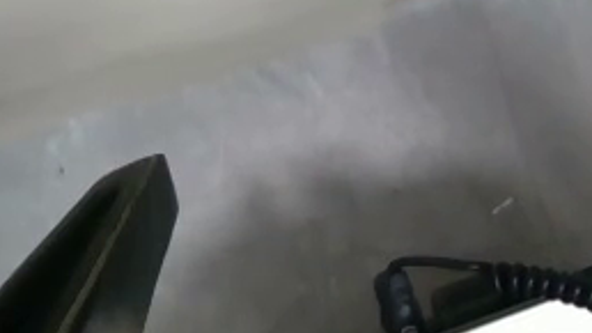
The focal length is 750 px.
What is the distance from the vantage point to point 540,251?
68.0cm

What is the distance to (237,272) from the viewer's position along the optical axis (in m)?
0.673

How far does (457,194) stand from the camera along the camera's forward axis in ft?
2.231

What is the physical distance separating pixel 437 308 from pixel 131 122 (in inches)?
12.76

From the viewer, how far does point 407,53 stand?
2.234 ft

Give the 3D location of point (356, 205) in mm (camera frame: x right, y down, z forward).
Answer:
(56, 36, 677)

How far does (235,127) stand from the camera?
673 mm

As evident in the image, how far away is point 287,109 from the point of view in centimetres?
67.5

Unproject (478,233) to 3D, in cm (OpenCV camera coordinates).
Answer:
(17.0, 6.2, 68.0)

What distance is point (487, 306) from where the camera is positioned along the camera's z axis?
0.475 meters

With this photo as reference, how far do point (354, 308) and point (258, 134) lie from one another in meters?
0.179

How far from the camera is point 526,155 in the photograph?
0.682 meters

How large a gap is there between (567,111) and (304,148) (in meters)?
0.251

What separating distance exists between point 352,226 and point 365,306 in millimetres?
75

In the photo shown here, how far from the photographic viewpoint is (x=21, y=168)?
666mm

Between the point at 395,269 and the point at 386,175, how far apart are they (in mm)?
190

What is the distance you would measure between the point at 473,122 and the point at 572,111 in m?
0.097

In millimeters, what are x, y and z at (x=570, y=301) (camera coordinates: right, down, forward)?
(170, 84, 444)
